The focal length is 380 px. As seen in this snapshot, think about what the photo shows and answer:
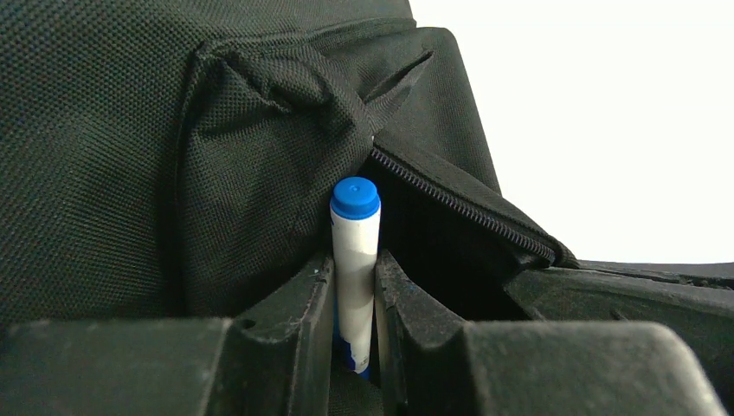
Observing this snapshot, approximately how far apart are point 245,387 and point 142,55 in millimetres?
86

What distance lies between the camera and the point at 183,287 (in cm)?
11.8

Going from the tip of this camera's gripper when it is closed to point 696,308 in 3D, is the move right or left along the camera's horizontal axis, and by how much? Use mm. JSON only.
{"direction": "right", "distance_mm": 106}

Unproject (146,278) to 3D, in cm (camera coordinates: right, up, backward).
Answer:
(-6.5, -2.0, -11.3)

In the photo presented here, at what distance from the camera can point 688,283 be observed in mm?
125

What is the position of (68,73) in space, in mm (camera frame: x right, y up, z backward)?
(-66, 31, -84)

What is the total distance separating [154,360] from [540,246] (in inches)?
5.04

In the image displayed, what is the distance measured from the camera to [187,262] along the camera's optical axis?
110 millimetres

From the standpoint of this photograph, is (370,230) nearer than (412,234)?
Yes

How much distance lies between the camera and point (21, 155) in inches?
3.29

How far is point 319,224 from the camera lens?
12.1 centimetres

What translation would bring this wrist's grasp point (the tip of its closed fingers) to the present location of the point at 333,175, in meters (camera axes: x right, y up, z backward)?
(-0.006, 0.028, 0.037)

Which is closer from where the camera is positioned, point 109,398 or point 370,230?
point 109,398

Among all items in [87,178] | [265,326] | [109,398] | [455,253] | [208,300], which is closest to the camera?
[109,398]

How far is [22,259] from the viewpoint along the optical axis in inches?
3.51

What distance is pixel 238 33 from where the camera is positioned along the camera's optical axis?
9.9 cm

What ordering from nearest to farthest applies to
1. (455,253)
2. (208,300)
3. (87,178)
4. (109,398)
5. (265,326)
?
(109,398)
(265,326)
(87,178)
(208,300)
(455,253)

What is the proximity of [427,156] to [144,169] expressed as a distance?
0.293 feet

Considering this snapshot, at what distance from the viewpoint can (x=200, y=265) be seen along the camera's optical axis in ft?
0.362

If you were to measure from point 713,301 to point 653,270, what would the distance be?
0.021 metres

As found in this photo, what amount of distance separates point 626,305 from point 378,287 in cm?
8.4

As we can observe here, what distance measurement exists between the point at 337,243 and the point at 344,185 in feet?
0.066

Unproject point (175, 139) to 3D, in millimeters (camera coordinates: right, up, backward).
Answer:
(-50, 19, -100)

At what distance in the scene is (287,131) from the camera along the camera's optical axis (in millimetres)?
108

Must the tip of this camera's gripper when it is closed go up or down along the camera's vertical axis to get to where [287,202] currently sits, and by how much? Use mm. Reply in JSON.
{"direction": "up", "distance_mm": 20}

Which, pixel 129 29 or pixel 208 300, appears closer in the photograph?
pixel 129 29

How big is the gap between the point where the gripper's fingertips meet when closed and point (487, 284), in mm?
55
